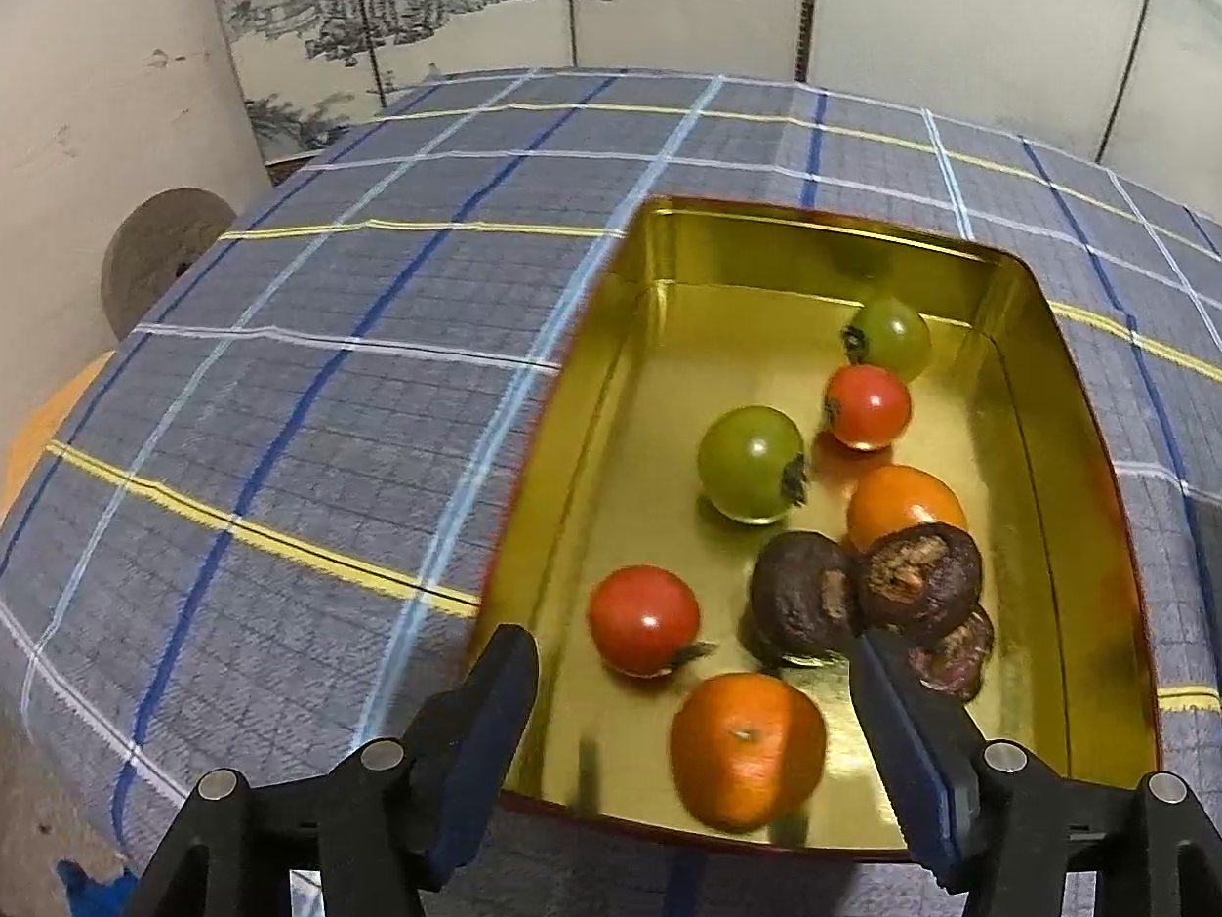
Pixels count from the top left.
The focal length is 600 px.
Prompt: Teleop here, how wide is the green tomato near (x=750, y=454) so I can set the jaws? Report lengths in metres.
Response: roughly 0.033 metres

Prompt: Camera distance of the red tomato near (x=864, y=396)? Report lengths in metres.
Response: roughly 0.204 metres

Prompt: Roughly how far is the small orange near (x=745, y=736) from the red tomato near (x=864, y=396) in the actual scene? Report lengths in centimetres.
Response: roughly 12.5 centimetres

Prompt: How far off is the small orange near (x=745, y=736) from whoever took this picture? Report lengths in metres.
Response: roughly 0.130 metres

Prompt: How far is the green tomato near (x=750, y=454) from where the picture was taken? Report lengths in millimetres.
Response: roughly 180 millimetres

